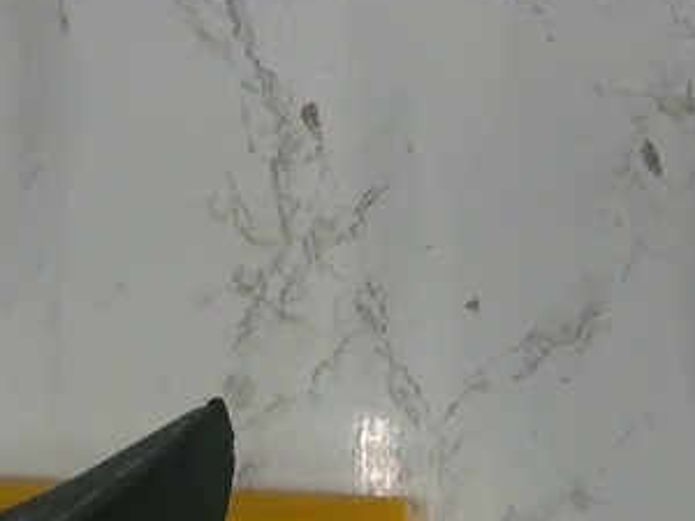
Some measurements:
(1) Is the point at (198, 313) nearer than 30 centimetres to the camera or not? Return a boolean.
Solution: false
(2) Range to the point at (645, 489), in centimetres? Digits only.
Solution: 29.0
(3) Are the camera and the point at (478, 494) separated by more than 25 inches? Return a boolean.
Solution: false
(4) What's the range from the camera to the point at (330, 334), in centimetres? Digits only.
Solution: 34.0
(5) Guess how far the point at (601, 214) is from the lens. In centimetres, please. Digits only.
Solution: 30.7
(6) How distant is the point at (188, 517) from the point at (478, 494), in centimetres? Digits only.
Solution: 19.6
